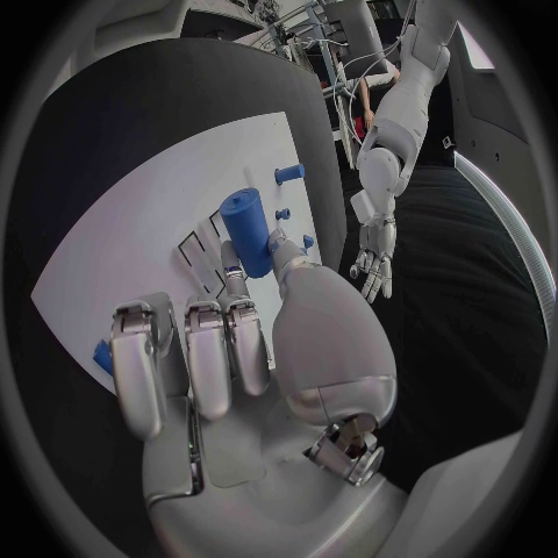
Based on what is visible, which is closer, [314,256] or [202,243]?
[202,243]

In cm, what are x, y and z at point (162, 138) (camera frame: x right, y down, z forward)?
(-10.5, -10.4, 10.0)

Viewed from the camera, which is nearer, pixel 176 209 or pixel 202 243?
pixel 176 209

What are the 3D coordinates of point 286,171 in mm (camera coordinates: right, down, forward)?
(17, -125, 207)

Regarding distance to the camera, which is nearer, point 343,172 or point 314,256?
point 314,256

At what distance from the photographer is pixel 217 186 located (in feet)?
0.507

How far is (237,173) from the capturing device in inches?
6.79

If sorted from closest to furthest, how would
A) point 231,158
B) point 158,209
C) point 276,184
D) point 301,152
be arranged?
1. point 158,209
2. point 231,158
3. point 276,184
4. point 301,152

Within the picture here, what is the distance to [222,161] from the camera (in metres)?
0.155

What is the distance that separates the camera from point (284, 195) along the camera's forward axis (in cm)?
24.6

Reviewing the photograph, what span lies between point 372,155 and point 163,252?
1.098 feet

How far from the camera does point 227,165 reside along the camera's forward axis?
0.160m

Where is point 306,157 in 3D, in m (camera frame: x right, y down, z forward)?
(0.074, -0.231, 0.326)

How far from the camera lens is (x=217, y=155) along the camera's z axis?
0.149 m

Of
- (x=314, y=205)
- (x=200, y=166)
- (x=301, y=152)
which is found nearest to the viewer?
(x=200, y=166)

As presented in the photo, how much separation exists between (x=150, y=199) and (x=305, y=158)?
33.0 cm

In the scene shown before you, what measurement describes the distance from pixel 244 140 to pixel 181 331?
0.659 feet

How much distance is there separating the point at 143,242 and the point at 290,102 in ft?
1.164

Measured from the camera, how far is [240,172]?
6.89 inches

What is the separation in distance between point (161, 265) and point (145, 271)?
0.014 metres

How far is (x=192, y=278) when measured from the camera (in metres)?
0.141

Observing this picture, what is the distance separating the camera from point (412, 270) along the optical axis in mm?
800

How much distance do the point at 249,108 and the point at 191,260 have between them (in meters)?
0.197
